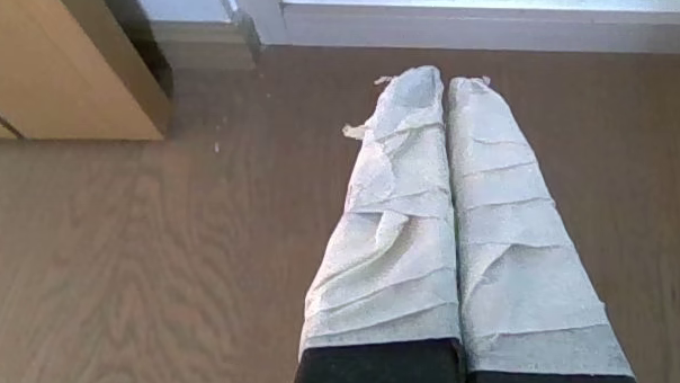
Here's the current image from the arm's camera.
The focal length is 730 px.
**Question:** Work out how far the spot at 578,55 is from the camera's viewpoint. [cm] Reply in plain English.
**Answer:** Looks like 79.0 centimeters.

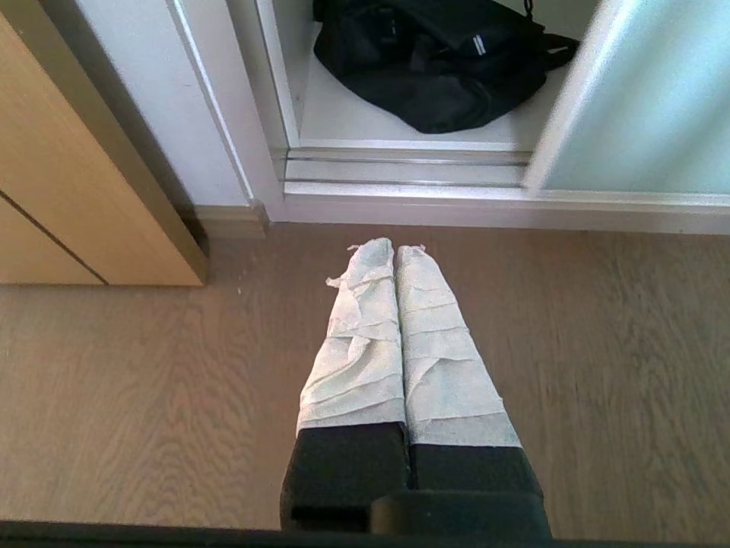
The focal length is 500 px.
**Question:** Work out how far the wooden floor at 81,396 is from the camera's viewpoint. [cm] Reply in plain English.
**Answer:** Looks like 71.5 centimeters.

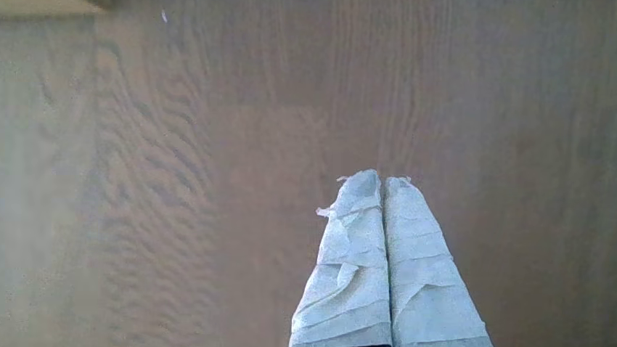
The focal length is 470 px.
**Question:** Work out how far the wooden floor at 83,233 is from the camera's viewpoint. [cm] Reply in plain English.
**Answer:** Looks like 58.0 centimeters.

